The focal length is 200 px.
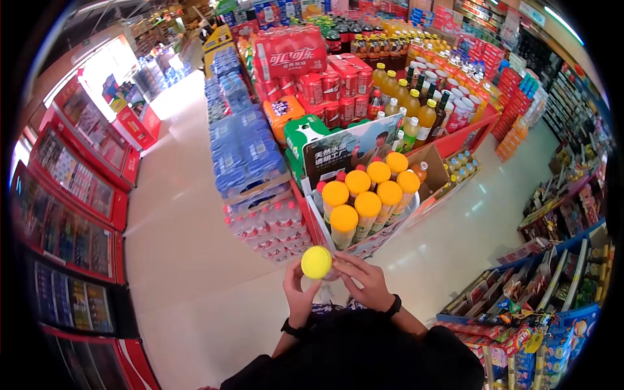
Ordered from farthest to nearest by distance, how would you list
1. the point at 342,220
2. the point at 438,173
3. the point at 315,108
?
the point at 438,173 > the point at 315,108 > the point at 342,220

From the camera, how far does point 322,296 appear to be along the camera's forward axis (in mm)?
1366

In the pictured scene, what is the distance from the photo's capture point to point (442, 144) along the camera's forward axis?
101.4cm

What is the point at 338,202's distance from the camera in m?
0.493

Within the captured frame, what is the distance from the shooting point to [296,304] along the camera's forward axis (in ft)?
1.240

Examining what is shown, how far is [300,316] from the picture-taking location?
0.376 meters

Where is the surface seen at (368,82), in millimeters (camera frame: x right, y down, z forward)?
(198, -432, 655)

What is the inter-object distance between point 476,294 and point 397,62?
199.8 centimetres

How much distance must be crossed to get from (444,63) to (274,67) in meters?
1.115

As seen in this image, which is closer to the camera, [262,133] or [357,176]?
[357,176]

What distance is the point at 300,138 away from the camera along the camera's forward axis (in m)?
0.628

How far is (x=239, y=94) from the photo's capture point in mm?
833

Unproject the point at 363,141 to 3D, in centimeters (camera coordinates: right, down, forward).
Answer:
(13.2, -15.4, 54.3)

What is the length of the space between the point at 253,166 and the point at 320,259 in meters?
0.422

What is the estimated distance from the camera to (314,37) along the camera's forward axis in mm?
486

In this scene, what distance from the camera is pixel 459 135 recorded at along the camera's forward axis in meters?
1.038

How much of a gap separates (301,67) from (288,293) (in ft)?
2.217

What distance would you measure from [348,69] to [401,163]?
404 millimetres

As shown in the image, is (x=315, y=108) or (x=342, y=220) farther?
(x=315, y=108)

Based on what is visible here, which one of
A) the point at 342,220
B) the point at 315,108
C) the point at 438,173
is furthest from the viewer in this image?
the point at 438,173

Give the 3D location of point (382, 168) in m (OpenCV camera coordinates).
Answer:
(0.178, -0.075, 0.514)

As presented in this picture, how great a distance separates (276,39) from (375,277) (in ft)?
2.342

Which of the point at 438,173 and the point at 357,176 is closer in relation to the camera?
the point at 357,176
